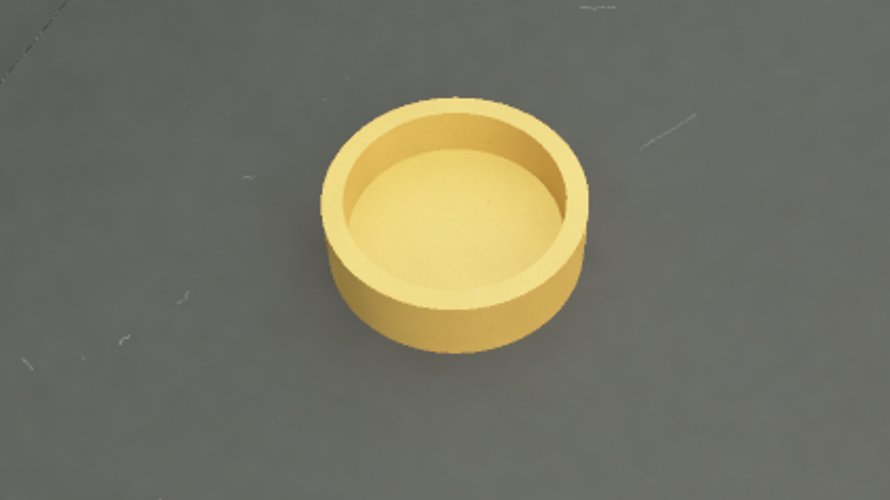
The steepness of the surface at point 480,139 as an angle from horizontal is 89 deg.
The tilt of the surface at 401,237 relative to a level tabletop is 0 deg.
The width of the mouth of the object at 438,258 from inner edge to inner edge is 4.8 centimeters.
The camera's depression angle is 55 deg.
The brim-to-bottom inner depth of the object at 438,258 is 1.3 centimeters.
